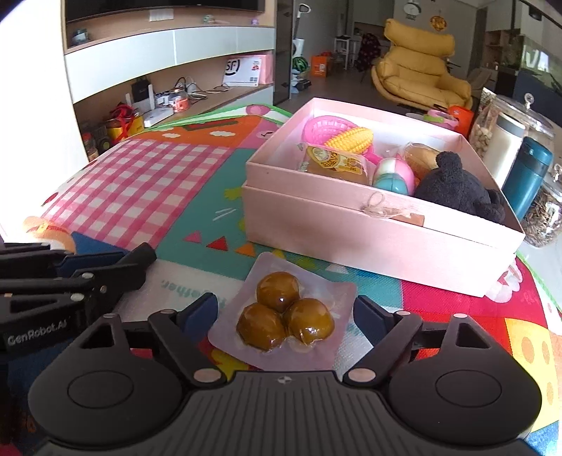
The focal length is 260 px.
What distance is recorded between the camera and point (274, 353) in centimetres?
11.8

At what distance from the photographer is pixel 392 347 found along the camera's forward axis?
67 millimetres

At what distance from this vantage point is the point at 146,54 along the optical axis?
805 mm

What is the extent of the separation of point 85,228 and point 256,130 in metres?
0.270

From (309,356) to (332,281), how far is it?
6.6cm

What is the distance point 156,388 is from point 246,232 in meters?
0.151

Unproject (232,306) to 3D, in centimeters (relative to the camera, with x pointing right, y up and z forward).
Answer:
(-3.1, -4.2, 14.9)

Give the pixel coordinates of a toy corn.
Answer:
(351, 139)

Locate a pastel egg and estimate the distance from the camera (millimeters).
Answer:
[392,177], 173 millimeters

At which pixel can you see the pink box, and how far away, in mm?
[351,241], 167 mm

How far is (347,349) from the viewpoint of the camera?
13.2cm

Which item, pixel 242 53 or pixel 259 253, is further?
pixel 242 53

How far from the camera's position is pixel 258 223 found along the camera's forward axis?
182 mm

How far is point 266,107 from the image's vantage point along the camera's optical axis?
1.403 ft

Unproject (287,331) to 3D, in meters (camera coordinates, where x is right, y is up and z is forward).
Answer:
(0.002, -0.048, 0.125)

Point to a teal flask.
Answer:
(527,179)

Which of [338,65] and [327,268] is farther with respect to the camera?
[338,65]

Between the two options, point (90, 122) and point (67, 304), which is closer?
point (67, 304)

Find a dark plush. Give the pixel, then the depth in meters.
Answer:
(456,189), 0.146 meters

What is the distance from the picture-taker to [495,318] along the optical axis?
14.5 centimetres

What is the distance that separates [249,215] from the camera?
0.589ft

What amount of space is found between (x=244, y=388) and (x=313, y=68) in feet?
14.377
